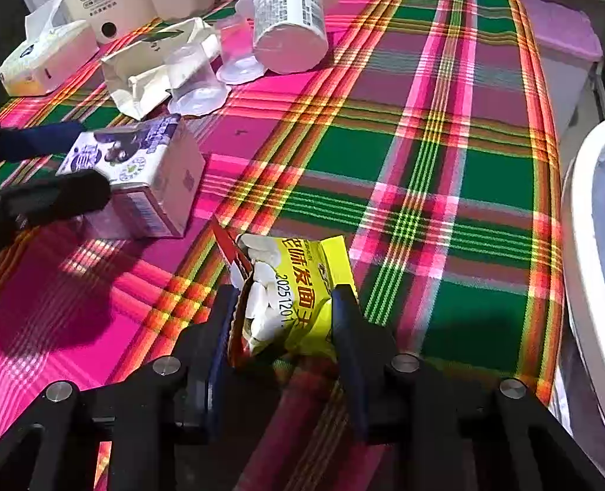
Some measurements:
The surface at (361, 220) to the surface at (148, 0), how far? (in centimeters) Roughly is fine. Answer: 41
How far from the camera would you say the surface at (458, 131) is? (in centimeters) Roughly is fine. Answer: 17
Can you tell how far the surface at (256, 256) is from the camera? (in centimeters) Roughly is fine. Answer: 11
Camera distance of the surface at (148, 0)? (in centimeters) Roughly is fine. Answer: 35
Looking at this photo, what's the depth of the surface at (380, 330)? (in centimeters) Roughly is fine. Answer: 10
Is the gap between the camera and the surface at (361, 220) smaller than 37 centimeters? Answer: yes
